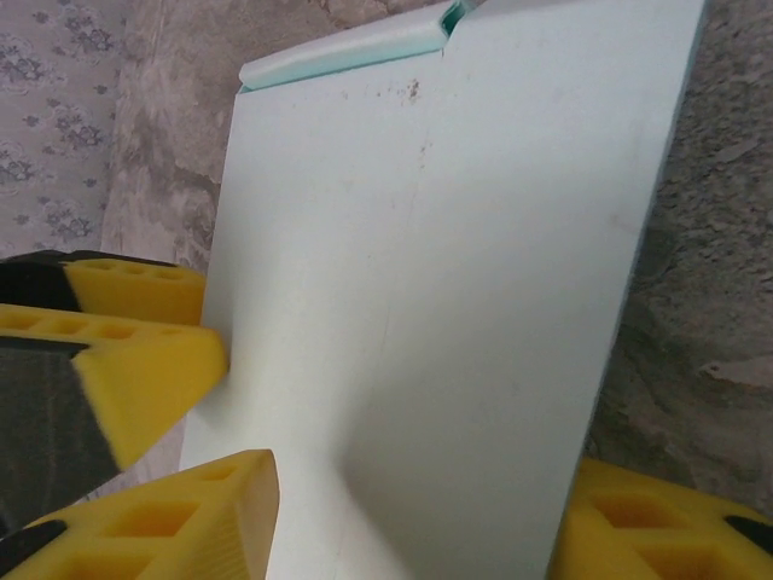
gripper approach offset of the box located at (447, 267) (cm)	0.6
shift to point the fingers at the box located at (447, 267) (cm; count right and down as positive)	[+0.9, -4.1]
